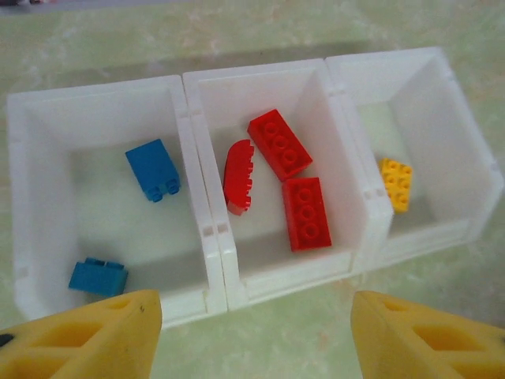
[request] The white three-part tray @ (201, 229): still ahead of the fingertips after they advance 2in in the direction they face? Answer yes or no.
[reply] yes
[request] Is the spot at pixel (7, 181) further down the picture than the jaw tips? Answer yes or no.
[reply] no
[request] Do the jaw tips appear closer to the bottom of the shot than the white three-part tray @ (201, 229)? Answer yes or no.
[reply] yes
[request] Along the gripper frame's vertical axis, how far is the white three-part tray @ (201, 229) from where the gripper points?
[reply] down by 2.0in
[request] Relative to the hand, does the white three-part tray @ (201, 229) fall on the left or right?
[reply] left
